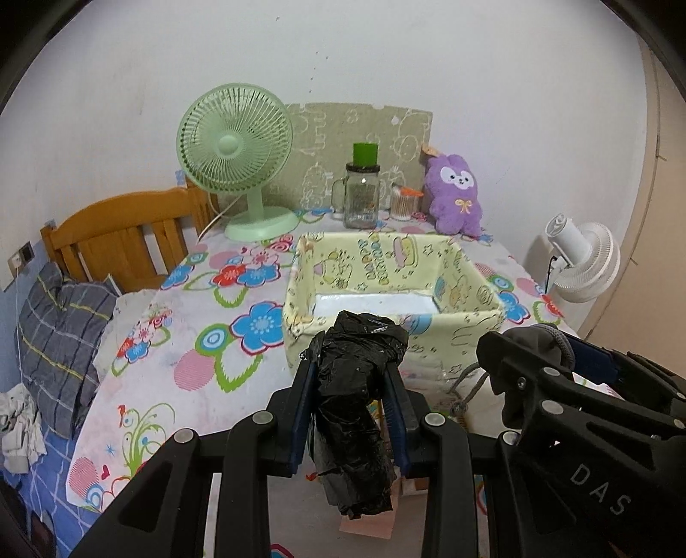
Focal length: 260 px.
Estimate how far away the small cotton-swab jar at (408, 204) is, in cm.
62.4
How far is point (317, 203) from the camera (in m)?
0.670
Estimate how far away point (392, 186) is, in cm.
64.8
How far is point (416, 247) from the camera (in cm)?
32.6
